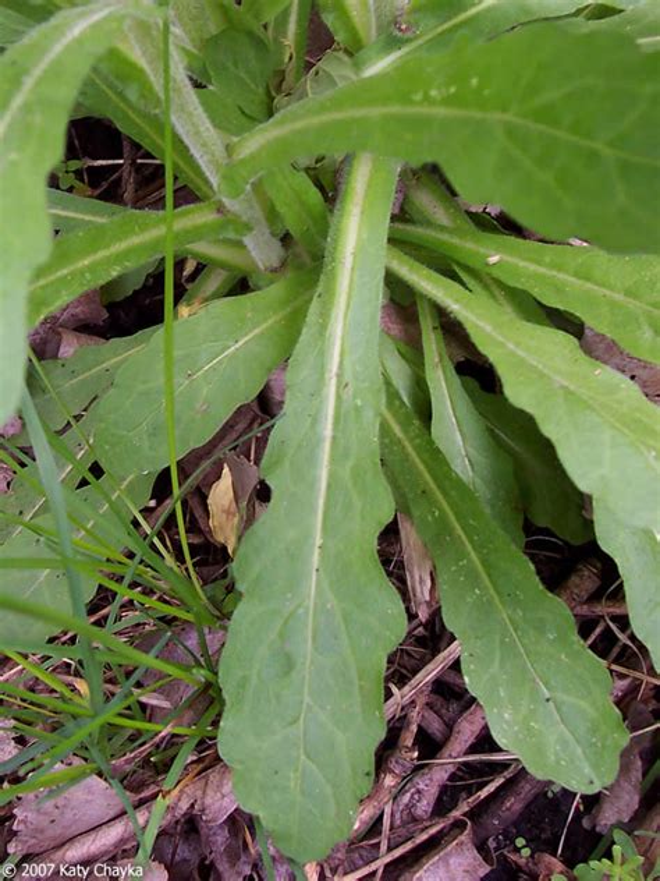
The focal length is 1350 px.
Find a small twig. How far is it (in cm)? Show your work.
Pixel: (433, 827)
Edge pixels: (343, 880), (520, 768)
Apparent span = √((520 − 343)² + (880 − 768)²) = 209 px
True span ≈ 5.0 cm
Distance from the camera = focal length × true span ÷ apparent span = 1350 × 5.0 ÷ 209 = 32.3 cm
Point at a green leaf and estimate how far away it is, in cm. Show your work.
Pixel: (320, 558)
Edge pixels: (287, 853), (365, 156)
Apparent span = √((365 − 287)² + (853 − 156)²) = 701 px
True span ≈ 14.8 cm
Distance from the camera = focal length × true span ÷ apparent span = 1350 × 14.8 ÷ 701 = 28.5 cm
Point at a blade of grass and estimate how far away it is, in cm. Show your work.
Pixel: (64, 540)
Edge pixels: (25, 389), (100, 707)
Apparent span = √((100 − 25)² + (707 − 389)²) = 327 px
True span ≈ 6.8 cm
Distance from the camera = focal length × true span ÷ apparent span = 1350 × 6.8 ÷ 327 = 28.1 cm
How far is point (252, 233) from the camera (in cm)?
30.3
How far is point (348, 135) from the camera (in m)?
0.25
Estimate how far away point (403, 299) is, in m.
0.33
